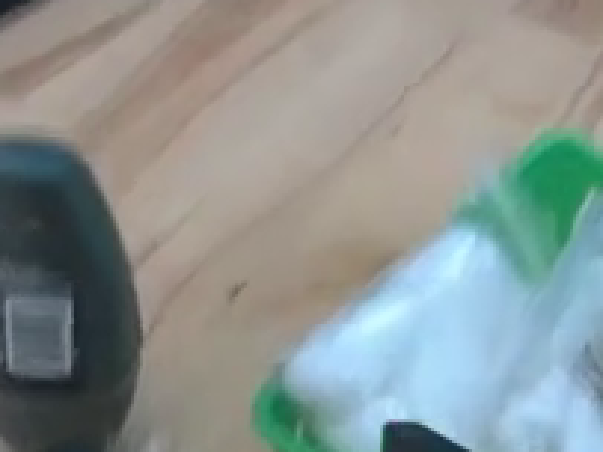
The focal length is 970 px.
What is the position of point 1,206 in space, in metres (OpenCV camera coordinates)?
(-0.064, -0.004, 0.201)

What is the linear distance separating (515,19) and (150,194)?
209 millimetres

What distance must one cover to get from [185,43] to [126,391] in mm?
224

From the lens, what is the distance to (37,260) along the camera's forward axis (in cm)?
20.9

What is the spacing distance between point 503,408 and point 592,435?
0.019 meters

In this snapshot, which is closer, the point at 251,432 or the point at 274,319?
the point at 251,432

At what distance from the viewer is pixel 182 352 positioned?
30.7 centimetres

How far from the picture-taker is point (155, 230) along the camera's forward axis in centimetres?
34.7

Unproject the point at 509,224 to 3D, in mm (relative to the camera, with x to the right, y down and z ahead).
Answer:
(54, 0, 266)

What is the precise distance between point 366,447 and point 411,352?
0.024 meters

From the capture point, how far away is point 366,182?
0.378 meters

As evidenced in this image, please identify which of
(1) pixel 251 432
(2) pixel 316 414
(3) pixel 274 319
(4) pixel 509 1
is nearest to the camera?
(2) pixel 316 414

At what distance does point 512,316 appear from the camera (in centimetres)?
24.0

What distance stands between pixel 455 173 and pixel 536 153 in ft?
0.270

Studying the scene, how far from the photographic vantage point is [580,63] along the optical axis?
0.450 m

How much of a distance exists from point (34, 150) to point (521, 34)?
31.3 cm

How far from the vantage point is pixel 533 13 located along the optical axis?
18.86 inches

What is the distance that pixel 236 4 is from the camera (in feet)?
1.518

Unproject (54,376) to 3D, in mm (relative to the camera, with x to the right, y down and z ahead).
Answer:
(-60, 37, 228)

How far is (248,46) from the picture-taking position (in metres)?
0.438

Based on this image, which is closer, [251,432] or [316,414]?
[316,414]

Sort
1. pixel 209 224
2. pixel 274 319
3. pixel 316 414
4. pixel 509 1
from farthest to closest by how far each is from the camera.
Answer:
1. pixel 509 1
2. pixel 209 224
3. pixel 274 319
4. pixel 316 414

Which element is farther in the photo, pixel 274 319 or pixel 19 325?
pixel 274 319
